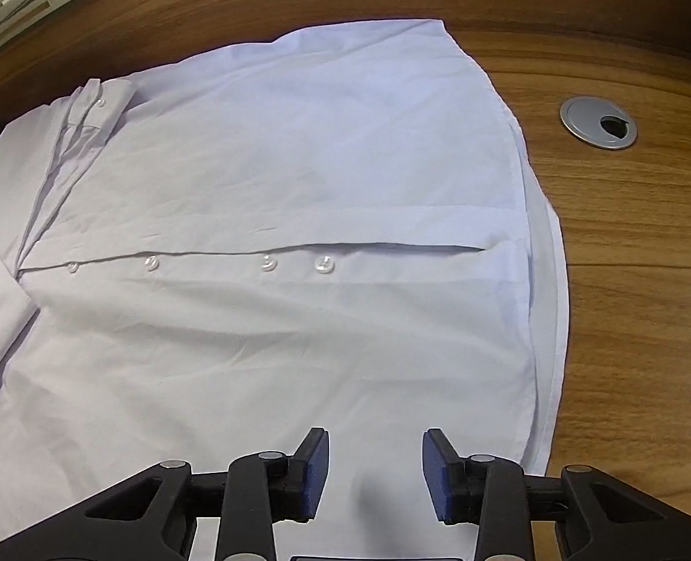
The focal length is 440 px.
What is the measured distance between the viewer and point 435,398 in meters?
0.191

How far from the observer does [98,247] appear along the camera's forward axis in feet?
0.966

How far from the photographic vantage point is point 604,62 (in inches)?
11.65

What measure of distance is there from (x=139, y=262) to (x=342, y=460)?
19.0 centimetres

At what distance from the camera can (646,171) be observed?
23.4cm

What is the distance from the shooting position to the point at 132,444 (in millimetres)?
210

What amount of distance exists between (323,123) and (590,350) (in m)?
0.228

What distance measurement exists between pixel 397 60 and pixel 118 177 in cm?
24.6

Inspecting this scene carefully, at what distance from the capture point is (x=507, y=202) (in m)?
0.235

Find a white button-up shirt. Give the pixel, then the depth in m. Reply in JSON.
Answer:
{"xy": [276, 227], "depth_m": 0.261}

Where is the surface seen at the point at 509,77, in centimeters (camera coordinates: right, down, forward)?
(12.3, -16.2, 29.9)

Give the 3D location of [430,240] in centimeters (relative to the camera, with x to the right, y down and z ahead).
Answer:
(4.5, -2.2, 23.2)

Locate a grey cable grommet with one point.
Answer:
(599,122)

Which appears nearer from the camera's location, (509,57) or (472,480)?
(472,480)

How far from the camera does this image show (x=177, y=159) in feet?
1.059

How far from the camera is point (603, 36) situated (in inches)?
12.46

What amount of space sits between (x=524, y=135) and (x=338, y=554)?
269mm

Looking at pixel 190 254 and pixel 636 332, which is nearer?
pixel 636 332

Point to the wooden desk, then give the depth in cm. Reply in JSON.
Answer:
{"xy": [678, 287], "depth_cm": 19.2}
